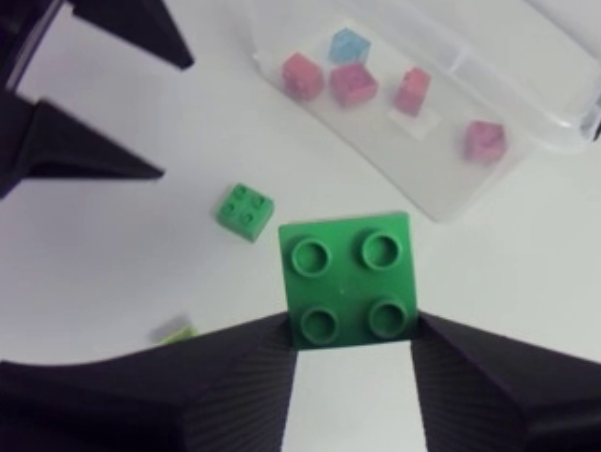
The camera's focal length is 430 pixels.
- the green brick at (346, 256) width across: 3.1 centimetres
- viewer distance to the magenta brick at (353, 84): 28.5 centimetres
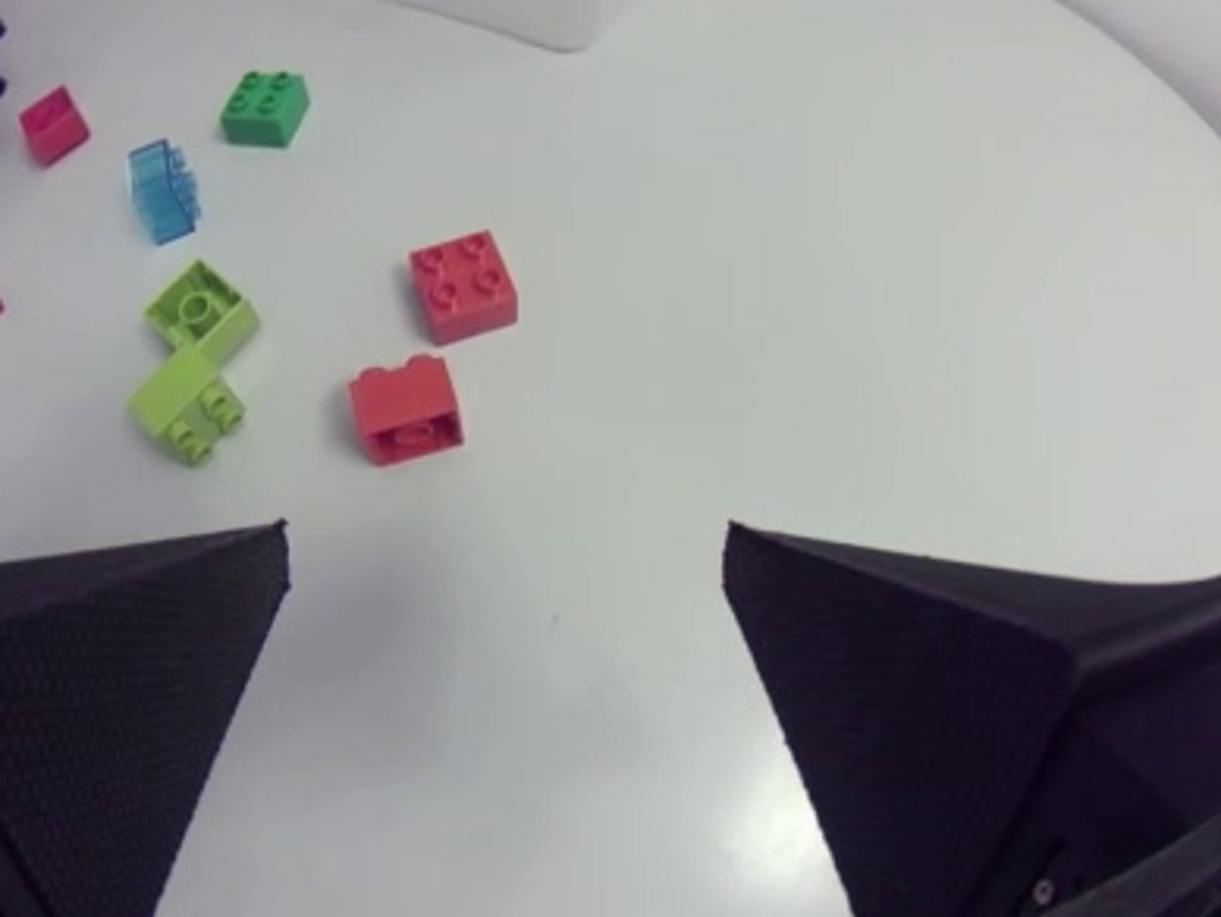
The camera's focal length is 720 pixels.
- the red duplo brick at (406, 406) width across: 3.1 centimetres
- viewer distance to the red duplo brick at (406, 406): 21.9 centimetres
